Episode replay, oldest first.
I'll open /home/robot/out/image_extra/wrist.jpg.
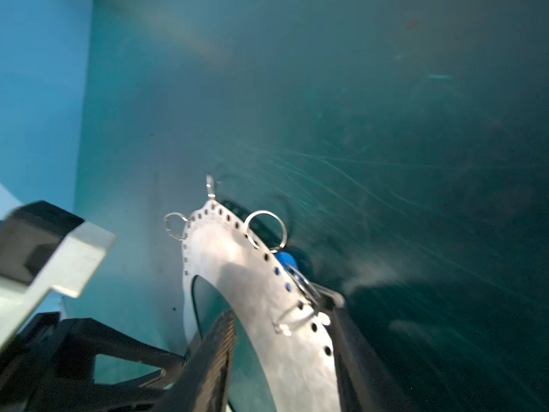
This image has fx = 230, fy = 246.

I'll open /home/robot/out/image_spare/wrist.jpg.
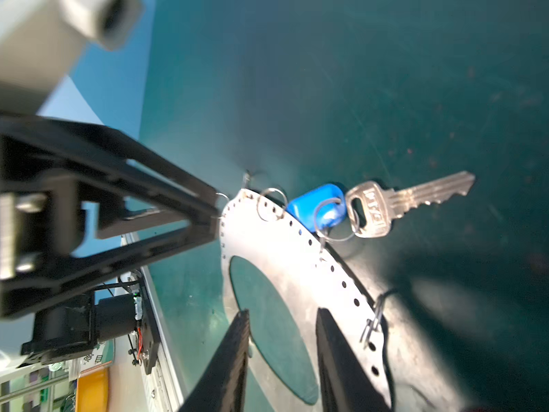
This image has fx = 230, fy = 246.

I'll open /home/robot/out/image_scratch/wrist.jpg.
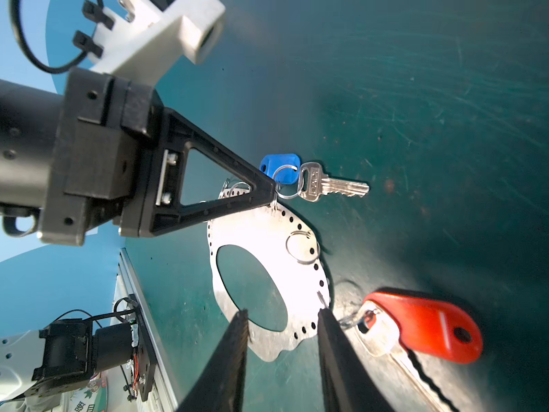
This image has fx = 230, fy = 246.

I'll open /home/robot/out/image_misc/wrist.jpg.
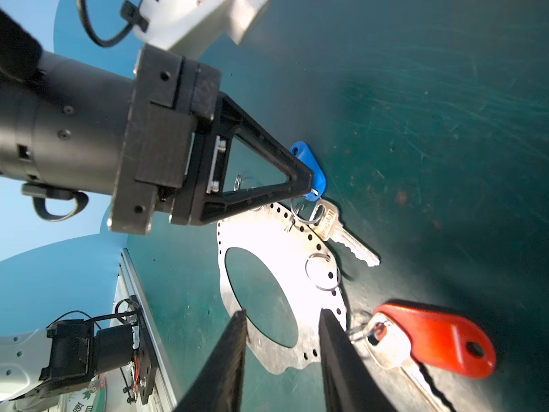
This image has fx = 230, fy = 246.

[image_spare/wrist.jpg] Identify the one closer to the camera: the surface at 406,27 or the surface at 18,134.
The surface at 18,134.
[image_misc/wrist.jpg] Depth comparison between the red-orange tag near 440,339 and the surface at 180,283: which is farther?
The surface at 180,283.
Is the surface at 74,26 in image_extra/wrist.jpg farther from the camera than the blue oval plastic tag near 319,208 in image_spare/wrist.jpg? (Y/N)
Y.
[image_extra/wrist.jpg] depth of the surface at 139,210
10.5 inches.
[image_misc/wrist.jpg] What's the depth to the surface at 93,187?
4.2 inches.
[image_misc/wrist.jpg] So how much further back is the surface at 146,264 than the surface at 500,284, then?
15.4 inches.
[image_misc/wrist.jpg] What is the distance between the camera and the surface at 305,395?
6.4 inches.
